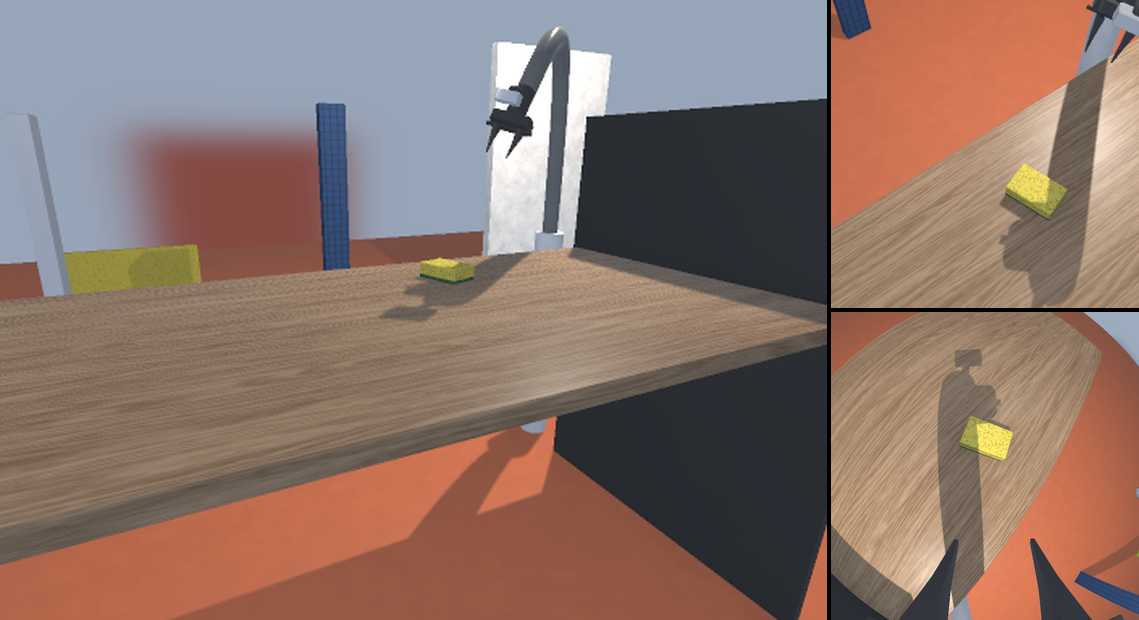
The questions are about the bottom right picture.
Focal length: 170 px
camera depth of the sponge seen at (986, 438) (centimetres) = 35.2
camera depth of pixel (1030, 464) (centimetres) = 39.8
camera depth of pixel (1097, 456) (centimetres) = 132.1
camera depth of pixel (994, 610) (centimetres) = 91.1
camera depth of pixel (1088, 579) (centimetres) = 96.2
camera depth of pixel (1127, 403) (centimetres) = 167.4
